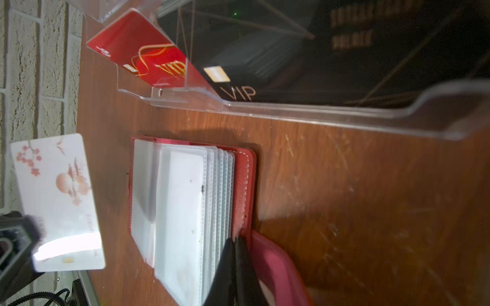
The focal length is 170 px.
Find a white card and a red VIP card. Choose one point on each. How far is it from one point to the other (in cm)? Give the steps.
White card: at (50, 161), depth ≈ 11.2 cm
Red VIP card: at (131, 42), depth ≈ 9.7 cm
Difference across the image ≈ 8.9 cm
Depth difference = 11.2 − 9.7 = 1.5 cm
Total distance = √(difference across the image² + depth difference²) = √(8.9² + 1.5²) = 9.0 cm
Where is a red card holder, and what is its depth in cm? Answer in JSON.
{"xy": [245, 157], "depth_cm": 9.4}
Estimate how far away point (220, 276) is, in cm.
6.6
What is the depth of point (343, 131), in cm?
7.0
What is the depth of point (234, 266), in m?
0.075
